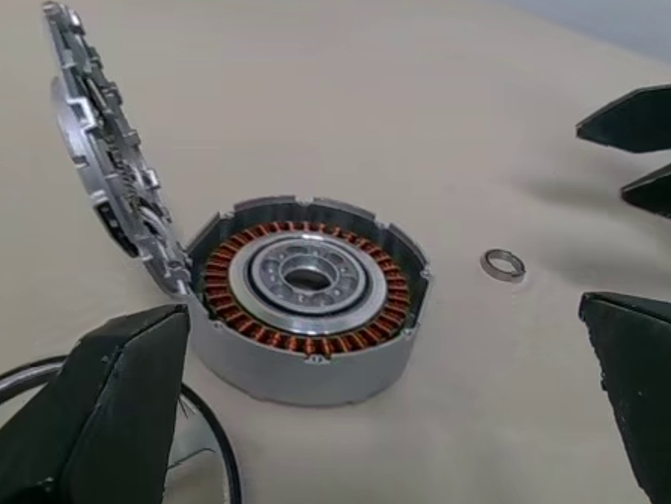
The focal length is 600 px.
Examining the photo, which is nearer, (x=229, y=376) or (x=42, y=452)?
(x=42, y=452)

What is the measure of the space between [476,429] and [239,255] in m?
0.09

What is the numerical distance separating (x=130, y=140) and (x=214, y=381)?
77 millimetres

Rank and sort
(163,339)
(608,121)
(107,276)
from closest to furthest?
(163,339) < (107,276) < (608,121)

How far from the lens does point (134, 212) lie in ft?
0.47

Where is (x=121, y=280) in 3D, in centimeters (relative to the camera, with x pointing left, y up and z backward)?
(7.3, -1.0, -20.1)

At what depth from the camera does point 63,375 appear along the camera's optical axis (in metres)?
0.07

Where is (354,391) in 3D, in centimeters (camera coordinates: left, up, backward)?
(-0.6, -4.1, -17.6)

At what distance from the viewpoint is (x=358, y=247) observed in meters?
0.21

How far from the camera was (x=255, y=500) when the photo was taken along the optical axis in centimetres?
15.1

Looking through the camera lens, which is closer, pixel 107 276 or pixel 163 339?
pixel 163 339

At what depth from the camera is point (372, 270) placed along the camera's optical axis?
20.2 centimetres

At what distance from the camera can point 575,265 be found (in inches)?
10.12

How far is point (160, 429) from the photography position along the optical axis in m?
0.09

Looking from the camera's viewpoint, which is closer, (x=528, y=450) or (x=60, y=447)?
(x=60, y=447)

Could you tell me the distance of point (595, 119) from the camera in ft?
0.93

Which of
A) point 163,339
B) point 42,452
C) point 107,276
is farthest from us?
point 107,276

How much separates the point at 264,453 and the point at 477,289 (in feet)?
0.36

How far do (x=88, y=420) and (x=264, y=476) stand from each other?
0.10 meters

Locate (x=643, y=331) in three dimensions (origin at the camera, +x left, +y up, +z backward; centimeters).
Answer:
(-4.5, -1.2, -8.8)

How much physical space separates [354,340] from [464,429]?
0.04 metres

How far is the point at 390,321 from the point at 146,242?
3.21 inches

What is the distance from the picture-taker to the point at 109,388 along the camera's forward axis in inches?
2.73
